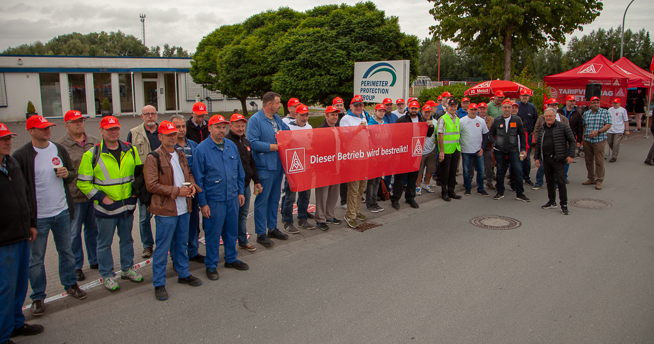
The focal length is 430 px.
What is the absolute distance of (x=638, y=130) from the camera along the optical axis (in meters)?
24.1

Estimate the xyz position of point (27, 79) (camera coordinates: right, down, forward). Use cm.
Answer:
(-1759, -541, 2516)

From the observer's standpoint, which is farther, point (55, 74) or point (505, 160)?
point (55, 74)

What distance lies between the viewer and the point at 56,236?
4.55 metres

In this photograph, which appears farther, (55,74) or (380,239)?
(55,74)

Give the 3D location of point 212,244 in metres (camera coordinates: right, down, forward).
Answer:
(-1.41, 0.90, 5.31)

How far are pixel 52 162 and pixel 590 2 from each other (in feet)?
86.2

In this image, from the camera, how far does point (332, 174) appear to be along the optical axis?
724cm

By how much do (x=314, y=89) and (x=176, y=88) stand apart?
18.5m

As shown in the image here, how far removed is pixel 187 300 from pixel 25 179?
6.55 ft

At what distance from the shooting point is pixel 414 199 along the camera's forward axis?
30.4 ft

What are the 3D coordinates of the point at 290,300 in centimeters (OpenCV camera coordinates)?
(-40, 140, 467)

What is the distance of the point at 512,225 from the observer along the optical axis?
24.4 feet

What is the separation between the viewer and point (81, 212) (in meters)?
5.06

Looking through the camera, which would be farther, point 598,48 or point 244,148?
point 598,48

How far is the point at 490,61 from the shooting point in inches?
987

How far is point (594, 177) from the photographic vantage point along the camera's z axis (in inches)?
431

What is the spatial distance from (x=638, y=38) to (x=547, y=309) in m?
63.6

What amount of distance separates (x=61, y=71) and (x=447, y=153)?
85.6ft

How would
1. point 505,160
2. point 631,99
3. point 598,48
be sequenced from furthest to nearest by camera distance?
point 598,48 > point 631,99 > point 505,160

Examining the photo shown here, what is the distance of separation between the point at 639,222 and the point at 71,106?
29.4m

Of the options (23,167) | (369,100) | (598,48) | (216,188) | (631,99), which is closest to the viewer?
(23,167)

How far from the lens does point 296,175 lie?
6812 millimetres
